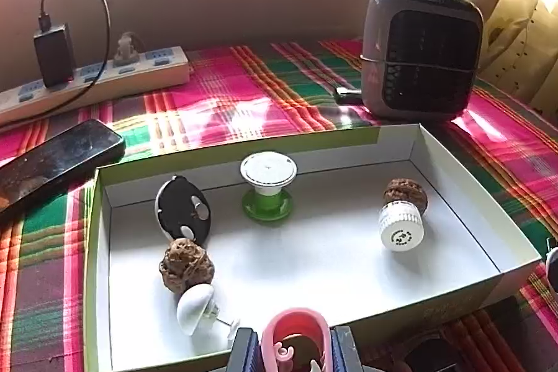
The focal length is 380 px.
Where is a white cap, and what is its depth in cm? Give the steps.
Pixel: (400, 221)
Endpoints: (401, 200), (401, 251)
Size in pixels = 251 - 200 = 51 px
Real size ≈ 3.1 cm
Distance = focal length · real size / size in pixels = 380 · 3.1 / 51 = 23.1 cm
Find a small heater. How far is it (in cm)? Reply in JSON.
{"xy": [421, 50], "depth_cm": 30.2}
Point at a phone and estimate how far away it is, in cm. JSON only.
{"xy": [45, 171], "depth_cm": 26.1}
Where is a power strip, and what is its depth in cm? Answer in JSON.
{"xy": [159, 67], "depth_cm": 37.5}
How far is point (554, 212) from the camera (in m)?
0.280
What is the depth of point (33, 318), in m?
0.184
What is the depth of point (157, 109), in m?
0.354
